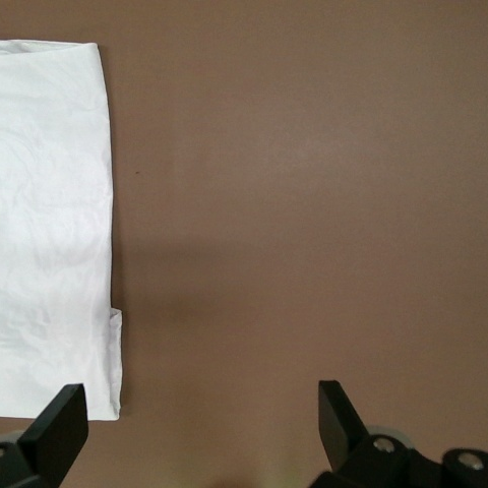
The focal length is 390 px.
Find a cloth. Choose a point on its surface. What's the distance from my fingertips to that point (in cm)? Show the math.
Where the fingertips would meet: at (203, 388), depth ≈ 16.4 cm
Cloth: at (10, 320), depth ≈ 63.4 cm
Ahead = object depth − fingertip depth = 63.4 − 16.4 = 47.0 cm
Right of the fingertips ≈ -34.4 cm
Down from the fingertips ≈ 6.2 cm
Total distance = √(ahead² + right² + down²) = √(47.0² + (-34.4)² + 6.2²) = 58.6 cm
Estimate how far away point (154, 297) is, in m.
0.64
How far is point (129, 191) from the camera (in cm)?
62.1
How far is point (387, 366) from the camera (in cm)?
64.5
